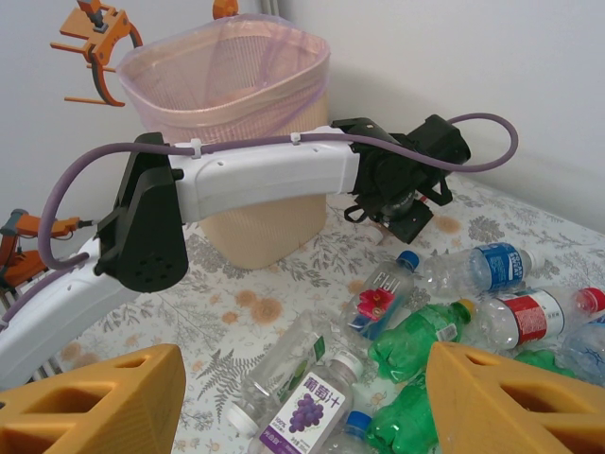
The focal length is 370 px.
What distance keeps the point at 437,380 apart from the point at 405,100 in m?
0.772

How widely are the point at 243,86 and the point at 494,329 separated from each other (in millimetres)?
524

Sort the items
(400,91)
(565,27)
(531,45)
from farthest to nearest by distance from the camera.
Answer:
(400,91) > (531,45) > (565,27)

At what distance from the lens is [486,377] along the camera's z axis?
0.234 feet

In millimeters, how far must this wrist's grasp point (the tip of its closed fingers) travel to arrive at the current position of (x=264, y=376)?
369

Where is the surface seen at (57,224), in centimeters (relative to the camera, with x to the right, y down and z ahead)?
(-47.7, -0.3, 71.5)

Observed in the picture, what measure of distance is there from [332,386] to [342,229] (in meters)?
0.294

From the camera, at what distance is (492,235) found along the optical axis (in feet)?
2.013

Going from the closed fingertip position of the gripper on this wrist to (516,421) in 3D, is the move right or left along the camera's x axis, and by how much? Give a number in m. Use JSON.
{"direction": "right", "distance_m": 0.033}

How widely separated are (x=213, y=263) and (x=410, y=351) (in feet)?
1.164

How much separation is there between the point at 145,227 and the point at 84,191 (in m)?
0.525

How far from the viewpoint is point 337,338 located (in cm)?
51.6

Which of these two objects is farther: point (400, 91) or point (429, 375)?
point (400, 91)

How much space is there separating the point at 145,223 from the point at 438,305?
373mm

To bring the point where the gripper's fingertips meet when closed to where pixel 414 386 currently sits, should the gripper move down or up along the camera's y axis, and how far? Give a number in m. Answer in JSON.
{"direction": "down", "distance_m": 0.140}

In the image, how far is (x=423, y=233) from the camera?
2.077 ft

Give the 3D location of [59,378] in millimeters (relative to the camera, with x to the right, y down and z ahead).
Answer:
(-48, 30, 73)

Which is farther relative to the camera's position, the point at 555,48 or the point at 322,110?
the point at 555,48

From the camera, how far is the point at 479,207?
66.2 cm

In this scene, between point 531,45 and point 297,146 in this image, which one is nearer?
point 297,146

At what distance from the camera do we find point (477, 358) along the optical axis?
0.081 m

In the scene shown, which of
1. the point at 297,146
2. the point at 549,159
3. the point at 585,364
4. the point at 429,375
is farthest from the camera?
the point at 549,159

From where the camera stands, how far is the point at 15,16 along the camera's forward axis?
1.781ft

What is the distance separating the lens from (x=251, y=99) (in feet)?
1.306

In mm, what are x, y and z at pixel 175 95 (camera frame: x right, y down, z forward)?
(-198, -202, 572)

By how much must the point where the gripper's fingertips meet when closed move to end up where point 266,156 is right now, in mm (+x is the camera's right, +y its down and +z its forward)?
(-34, -97, 245)

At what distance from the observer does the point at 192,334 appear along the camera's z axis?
1.782 ft
